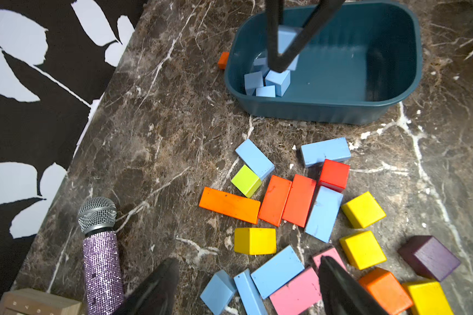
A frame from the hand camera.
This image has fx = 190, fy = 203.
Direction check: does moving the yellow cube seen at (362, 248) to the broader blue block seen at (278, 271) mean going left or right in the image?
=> left
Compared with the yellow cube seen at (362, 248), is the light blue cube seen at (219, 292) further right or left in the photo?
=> left
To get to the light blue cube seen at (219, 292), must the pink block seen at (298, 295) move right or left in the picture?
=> left
